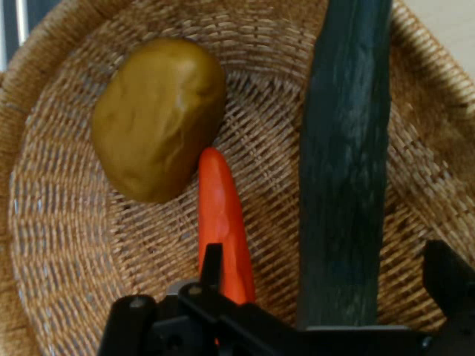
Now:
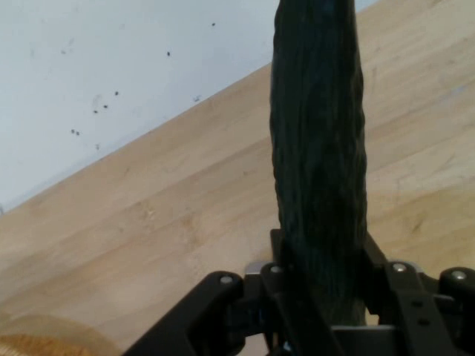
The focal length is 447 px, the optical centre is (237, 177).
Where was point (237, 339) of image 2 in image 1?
moved
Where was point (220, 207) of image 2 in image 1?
out of view
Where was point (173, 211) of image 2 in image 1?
out of view
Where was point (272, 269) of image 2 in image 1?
on the gripper
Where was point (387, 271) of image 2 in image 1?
on the gripper
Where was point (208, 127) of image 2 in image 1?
out of view
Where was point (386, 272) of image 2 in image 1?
on the gripper
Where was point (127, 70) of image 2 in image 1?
out of view
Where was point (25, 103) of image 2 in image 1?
out of view
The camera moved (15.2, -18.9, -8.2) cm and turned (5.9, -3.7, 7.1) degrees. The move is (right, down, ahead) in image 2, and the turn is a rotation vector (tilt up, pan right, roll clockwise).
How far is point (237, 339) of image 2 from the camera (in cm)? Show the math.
Match in image 1: it moved, so can't triangulate
Depth ≈ 13.4 cm
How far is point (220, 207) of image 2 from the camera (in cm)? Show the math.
Match in image 1: out of view, so can't triangulate
Depth ≈ 31.5 cm
